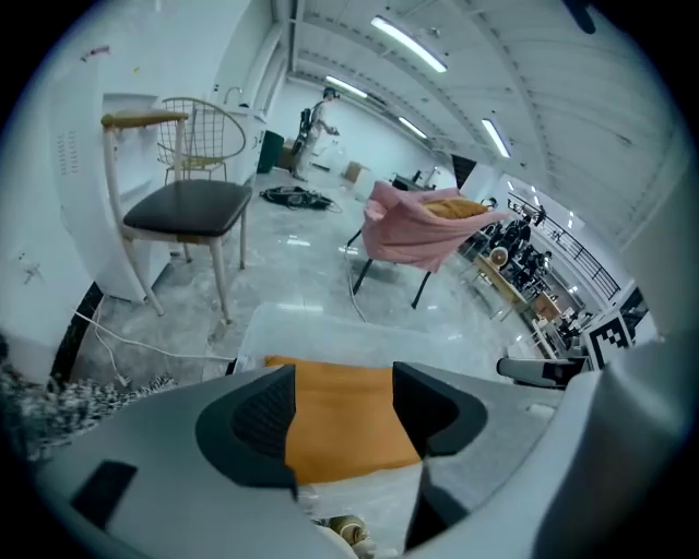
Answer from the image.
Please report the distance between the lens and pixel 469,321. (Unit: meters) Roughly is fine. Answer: 1.4 m
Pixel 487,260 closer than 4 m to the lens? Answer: yep
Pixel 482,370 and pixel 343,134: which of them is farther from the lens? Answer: pixel 343,134
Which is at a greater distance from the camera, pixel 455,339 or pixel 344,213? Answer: pixel 344,213
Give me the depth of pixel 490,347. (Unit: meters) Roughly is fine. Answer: 1.2 m
